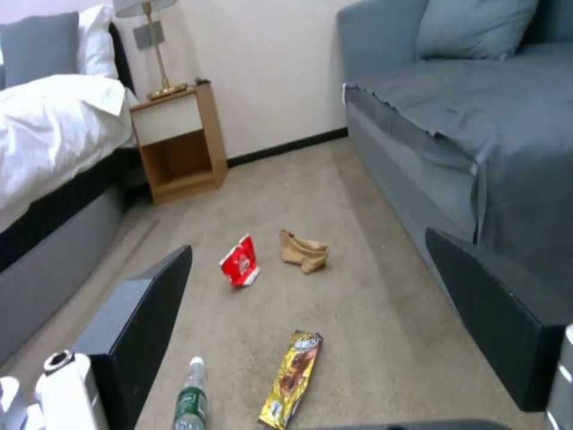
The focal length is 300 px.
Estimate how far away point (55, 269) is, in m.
1.045
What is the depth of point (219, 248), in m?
1.139
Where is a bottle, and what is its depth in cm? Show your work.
Pixel: (191, 399)
Edge pixels: (180, 392), (205, 396)
Size in the image = sqrt((205 - 180)**2 + (396 - 392)**2) = 25 px
Real size ~ 4.8 cm
Depth = focal length * real size / size in the image = 300 * 4.8 / 25 = 57.6 cm
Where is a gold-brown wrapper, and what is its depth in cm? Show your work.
Pixel: (291, 381)
Edge pixels: (277, 373), (307, 386)
Size in the image = sqrt((307 - 277)**2 + (386 - 373)**2) = 33 px
Real size ~ 6.8 cm
Depth = focal length * real size / size in the image = 300 * 6.8 / 33 = 61.8 cm
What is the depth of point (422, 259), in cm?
80.0
